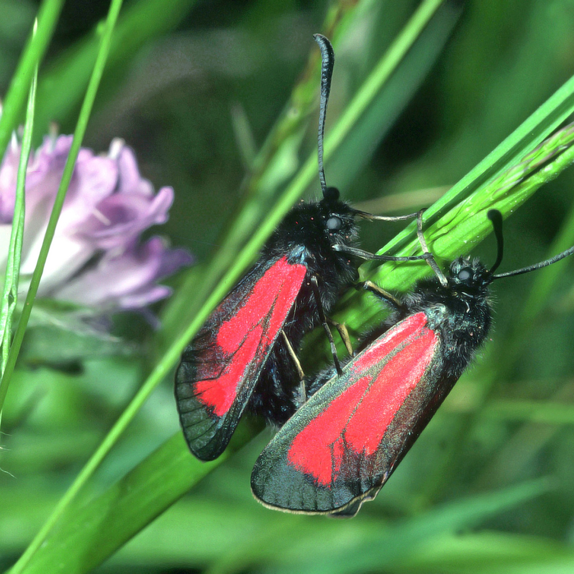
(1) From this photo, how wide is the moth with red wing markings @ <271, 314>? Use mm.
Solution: 7
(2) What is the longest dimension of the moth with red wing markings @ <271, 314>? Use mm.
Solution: 25
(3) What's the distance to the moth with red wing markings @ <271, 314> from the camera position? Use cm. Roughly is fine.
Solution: 5
